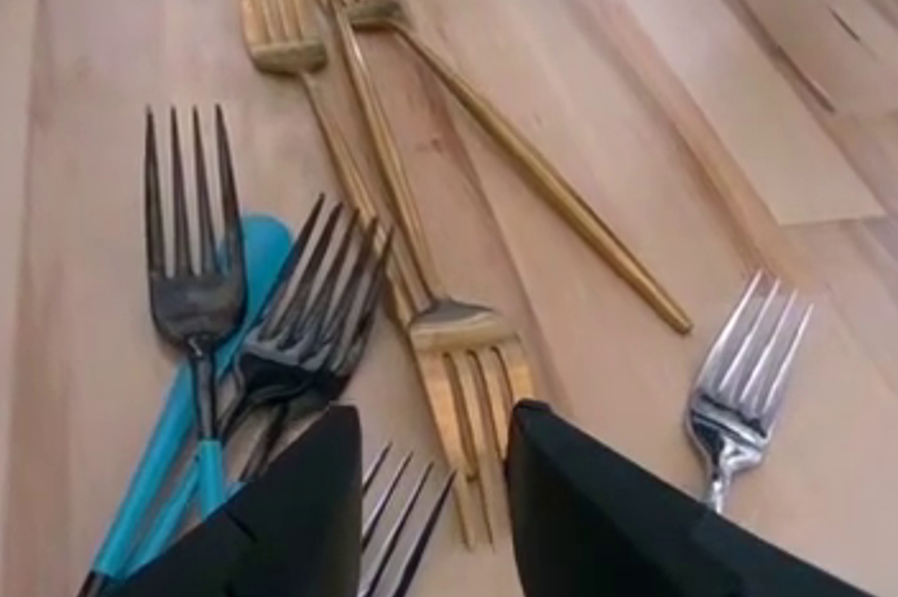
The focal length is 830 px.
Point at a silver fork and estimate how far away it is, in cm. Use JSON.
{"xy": [741, 386], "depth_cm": 22.2}
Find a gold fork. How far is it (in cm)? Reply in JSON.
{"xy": [366, 3], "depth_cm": 31.2}
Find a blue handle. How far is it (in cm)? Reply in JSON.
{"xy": [264, 233], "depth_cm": 23.5}
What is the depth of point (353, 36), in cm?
30.0
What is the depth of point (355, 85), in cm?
28.5
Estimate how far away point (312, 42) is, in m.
0.293
